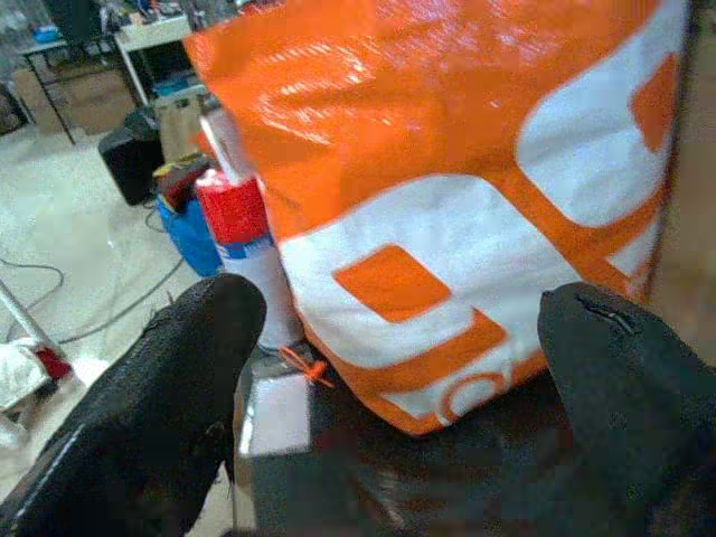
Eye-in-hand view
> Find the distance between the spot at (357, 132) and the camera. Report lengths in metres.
0.260 metres
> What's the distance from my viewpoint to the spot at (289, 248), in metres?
0.330 metres
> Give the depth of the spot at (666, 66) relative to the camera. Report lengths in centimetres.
27.9 centimetres
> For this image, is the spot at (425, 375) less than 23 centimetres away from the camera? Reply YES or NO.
NO
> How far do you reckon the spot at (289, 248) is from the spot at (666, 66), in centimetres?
27.0 centimetres
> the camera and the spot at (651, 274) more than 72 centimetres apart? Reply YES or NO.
NO
